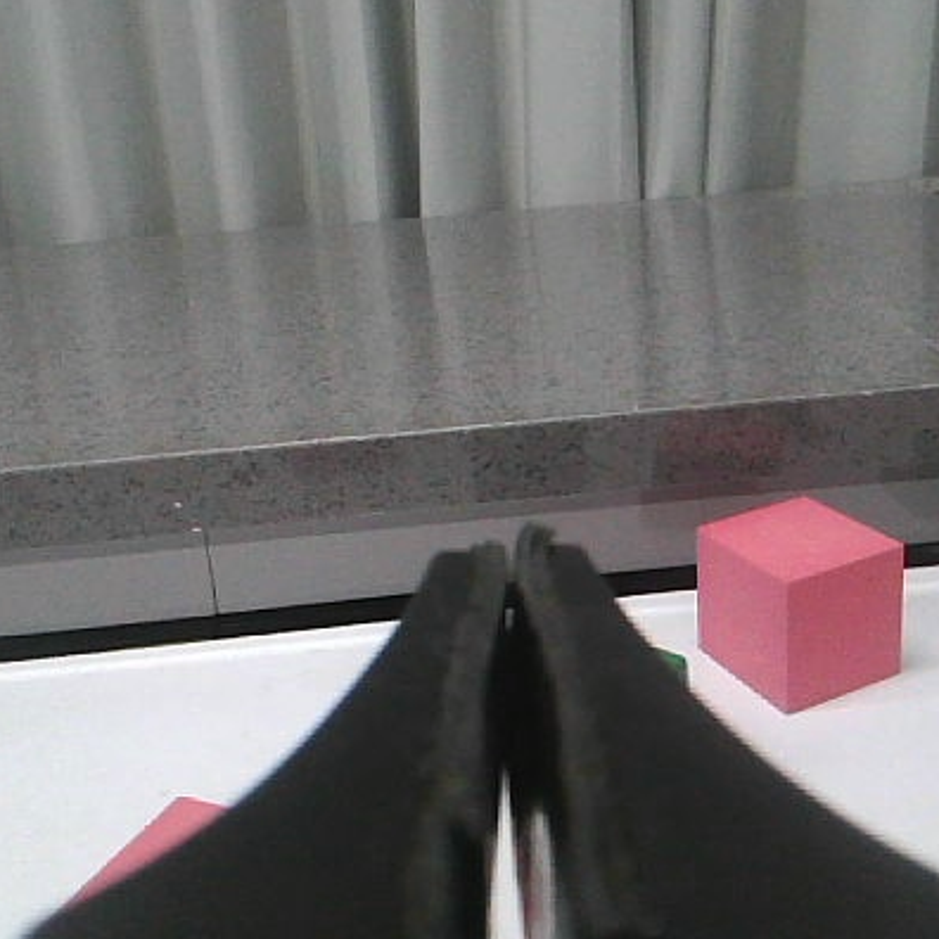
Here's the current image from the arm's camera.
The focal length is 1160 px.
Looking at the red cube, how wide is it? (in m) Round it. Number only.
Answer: 0.08
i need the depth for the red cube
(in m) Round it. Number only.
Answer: 0.45
